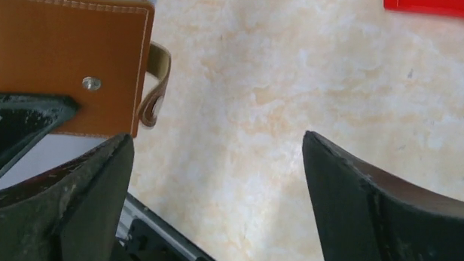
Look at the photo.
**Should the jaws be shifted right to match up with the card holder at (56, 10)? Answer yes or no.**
no

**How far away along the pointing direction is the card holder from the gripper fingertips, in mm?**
24 millimetres.

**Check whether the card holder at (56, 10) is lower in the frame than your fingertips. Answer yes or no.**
No.

